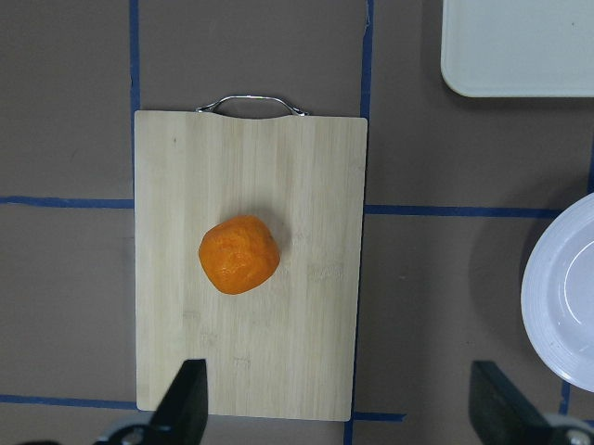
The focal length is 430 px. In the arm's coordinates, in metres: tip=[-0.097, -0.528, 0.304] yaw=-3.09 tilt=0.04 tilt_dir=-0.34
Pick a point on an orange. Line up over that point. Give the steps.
Orange: pixel (240, 255)
Going straight down, the gripper lands at: (324, 250)
Gap right in the picture ~ -0.077 m
Gap up in the picture ~ 0.007 m
Picture right, in the arm's axes = (cos(yaw), sin(yaw)) = (cos(-3.09), sin(-3.09)) = (-0.999, -0.052)
Picture up, in the arm's axes = (-sin(yaw), cos(yaw)) = (0.052, -0.999)
Move = gap right * picture right + gap up * picture up = -0.077 * (-0.999, -0.052) + 0.007 * (0.052, -0.999) = (0.077, -0.003) m
Goal = tip + move = (-0.097, -0.528) + (0.077, -0.003) = (-0.020, -0.531) m
Length of the move = sqrt(0.077**2 + (-0.003)**2) = 0.077 m
Lined up before moving (within 0.02 m)? 0.077 >= 0.02, so no
